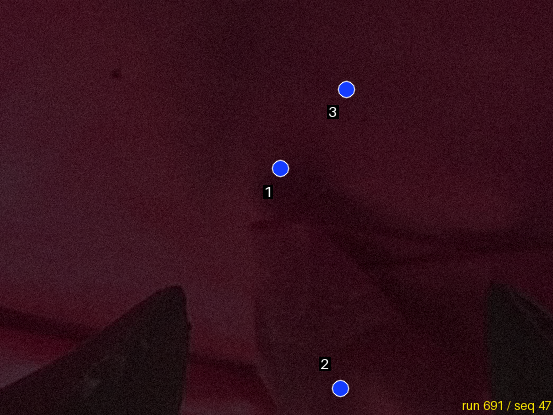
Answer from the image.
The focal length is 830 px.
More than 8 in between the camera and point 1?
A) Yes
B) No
B
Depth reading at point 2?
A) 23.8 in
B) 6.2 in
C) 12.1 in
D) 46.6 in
B
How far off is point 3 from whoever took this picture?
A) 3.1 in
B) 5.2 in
B
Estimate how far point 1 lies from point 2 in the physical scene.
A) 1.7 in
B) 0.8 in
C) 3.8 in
A
